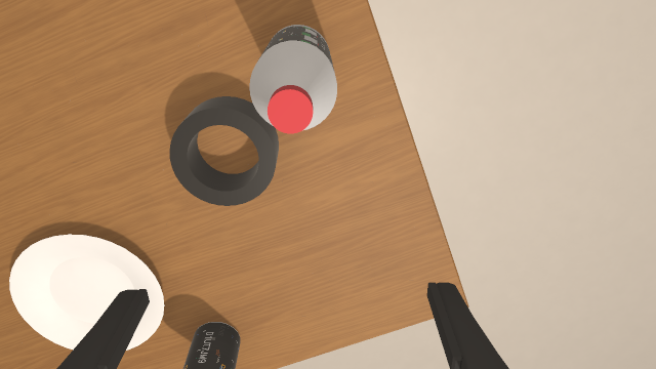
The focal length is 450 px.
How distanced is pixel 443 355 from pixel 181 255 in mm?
1552

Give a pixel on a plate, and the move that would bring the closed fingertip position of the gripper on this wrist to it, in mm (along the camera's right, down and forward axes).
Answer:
[80,287], offset (-318, 110, 486)

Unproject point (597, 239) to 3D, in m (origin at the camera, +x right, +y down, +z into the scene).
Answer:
(0.975, 0.199, 1.640)

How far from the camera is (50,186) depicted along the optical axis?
542mm

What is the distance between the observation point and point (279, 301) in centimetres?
62.6

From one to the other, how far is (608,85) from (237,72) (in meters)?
1.340

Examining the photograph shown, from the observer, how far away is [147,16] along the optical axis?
0.466 m

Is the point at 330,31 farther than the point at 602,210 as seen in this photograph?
No

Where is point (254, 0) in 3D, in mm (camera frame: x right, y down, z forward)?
(-75, -188, 463)

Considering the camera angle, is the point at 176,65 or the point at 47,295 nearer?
the point at 176,65

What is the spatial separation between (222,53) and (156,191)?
0.616ft

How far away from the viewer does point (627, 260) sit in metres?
1.685

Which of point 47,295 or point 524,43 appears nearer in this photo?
point 47,295

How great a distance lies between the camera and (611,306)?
5.827 feet

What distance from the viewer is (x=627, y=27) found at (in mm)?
1330

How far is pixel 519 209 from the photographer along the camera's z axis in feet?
5.175

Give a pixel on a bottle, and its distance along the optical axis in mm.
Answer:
(291,73), 320 mm

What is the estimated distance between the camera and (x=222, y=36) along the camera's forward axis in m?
0.476

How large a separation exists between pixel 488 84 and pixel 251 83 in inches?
47.17
